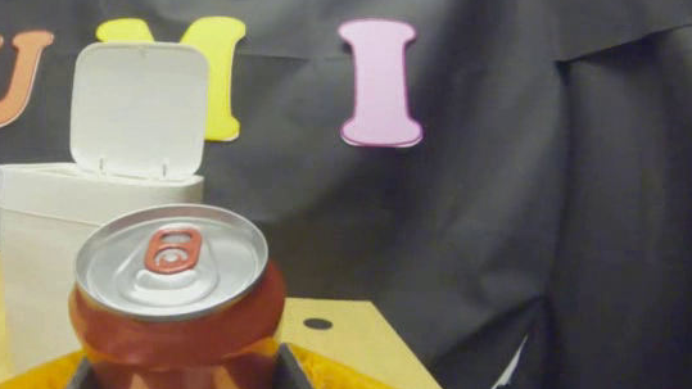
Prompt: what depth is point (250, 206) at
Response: In this image, the depth of point (250, 206) is roughly 818 millimetres.

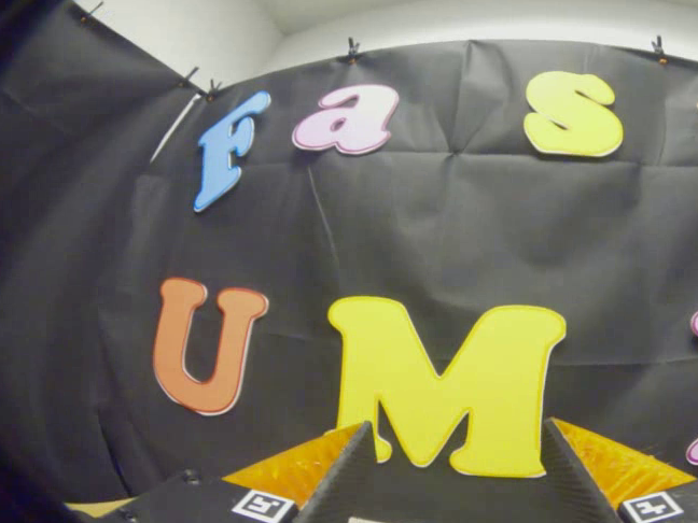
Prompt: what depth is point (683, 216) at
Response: In this image, the depth of point (683, 216) is roughly 341 millimetres.

